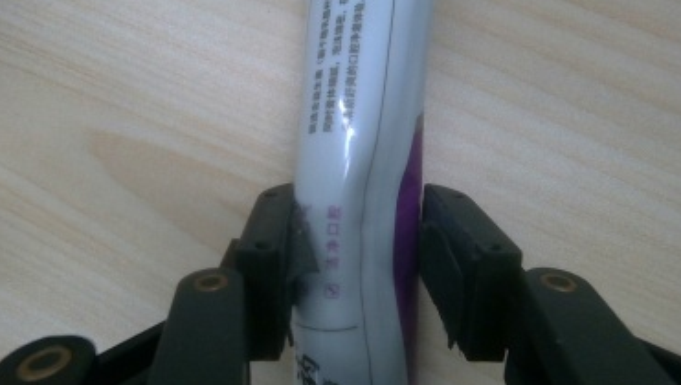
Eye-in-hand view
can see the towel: No
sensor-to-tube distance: 8.0 cm
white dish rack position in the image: White dish rack not found
